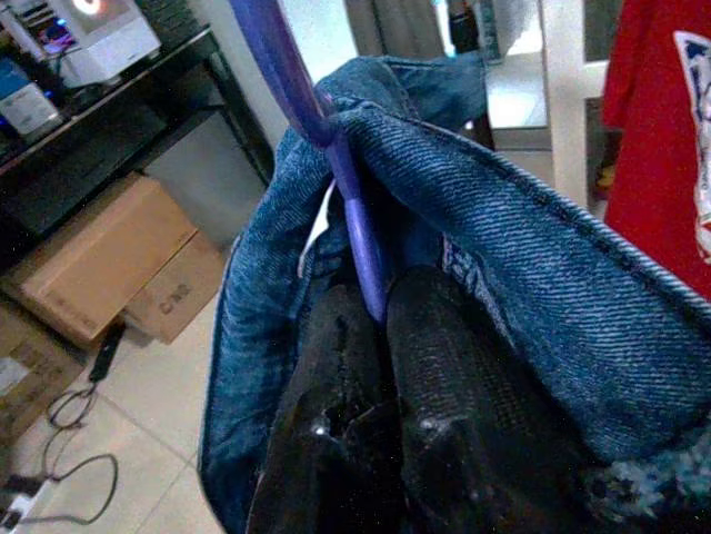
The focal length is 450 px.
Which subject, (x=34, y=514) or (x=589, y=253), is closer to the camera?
(x=589, y=253)

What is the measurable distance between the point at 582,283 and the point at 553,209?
12 mm

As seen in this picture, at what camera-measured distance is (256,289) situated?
4.58 inches

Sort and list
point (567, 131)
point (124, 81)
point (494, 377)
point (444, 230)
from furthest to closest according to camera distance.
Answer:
1. point (124, 81)
2. point (567, 131)
3. point (444, 230)
4. point (494, 377)

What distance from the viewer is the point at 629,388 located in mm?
64

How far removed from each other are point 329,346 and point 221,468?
3.28 inches

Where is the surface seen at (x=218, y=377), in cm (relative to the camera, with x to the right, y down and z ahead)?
(-3.8, 3.3, 12.5)

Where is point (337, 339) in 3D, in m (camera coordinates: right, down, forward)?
(-0.003, 0.012, 0.071)

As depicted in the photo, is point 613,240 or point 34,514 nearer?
point 613,240

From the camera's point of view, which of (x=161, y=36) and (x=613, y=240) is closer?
(x=613, y=240)

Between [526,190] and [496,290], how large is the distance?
0.060 ft

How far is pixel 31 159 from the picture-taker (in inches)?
39.86

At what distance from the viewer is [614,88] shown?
0.478 metres

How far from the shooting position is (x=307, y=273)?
11.5cm

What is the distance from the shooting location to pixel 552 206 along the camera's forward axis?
72 mm

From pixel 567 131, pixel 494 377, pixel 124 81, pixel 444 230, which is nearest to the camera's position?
pixel 494 377

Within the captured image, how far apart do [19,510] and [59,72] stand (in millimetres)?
1091

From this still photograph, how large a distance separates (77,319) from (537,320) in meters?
1.308

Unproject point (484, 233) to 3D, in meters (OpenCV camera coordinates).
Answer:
(0.022, -0.005, 0.078)

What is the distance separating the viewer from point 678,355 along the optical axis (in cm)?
6.1

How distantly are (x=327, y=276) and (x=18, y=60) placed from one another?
4.534ft

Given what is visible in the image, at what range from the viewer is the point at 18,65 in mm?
1096

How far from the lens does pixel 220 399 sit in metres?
0.128
